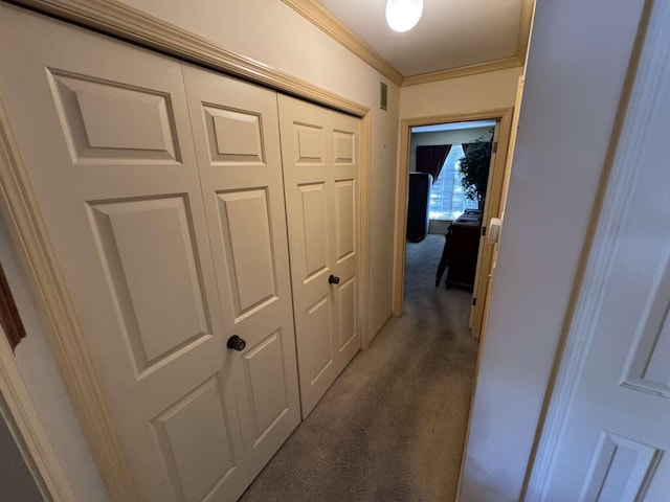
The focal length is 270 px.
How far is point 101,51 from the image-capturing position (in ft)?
2.19

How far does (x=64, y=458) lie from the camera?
672 millimetres

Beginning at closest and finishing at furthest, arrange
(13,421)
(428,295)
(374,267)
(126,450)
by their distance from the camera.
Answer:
(13,421)
(126,450)
(374,267)
(428,295)

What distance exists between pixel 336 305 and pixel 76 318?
1429 millimetres

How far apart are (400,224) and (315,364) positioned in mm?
1547

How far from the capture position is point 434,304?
3.13 m

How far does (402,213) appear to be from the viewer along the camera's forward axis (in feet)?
8.55

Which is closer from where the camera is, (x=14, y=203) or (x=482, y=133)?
(x=14, y=203)

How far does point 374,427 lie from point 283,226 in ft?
4.47

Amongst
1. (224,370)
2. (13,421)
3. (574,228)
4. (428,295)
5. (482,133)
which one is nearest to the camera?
(13,421)

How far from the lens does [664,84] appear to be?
1.63 ft

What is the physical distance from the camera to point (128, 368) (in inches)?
31.3

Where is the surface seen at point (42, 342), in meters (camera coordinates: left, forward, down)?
(0.69, 0.62, 0.22)

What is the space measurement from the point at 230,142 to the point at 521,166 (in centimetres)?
95

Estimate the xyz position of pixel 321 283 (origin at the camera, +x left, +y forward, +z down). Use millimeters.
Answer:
(84, 1696, 211)

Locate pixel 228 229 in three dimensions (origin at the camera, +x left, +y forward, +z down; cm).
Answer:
(42, 106, -9)

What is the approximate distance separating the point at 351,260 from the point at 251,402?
3.61 ft

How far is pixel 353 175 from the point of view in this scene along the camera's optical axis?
1862 millimetres

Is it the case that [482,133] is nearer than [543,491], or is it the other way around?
[543,491]

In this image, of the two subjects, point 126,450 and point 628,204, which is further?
point 126,450

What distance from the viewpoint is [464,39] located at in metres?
1.63

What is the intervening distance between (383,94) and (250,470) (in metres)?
2.54

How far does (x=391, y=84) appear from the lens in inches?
84.7
